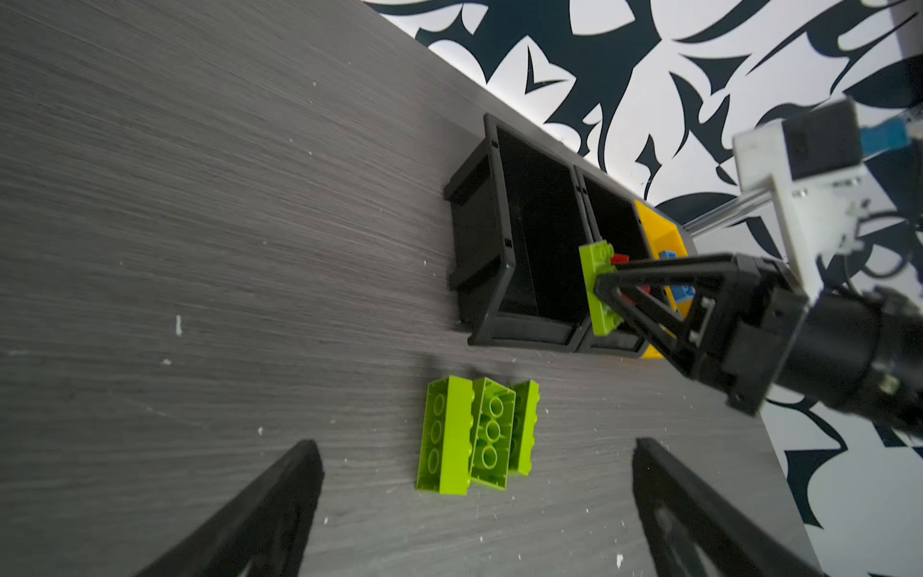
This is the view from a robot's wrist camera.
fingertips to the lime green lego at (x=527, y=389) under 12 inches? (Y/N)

Y

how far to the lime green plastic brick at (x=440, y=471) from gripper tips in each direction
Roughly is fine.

1 inch to the left, then 4 inches down, then 2 inches forward

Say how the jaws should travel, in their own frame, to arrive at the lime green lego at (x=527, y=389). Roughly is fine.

2 inches right, then 4 inches down, then 5 inches forward

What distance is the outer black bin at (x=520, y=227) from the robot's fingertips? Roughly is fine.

roughly 12 inches

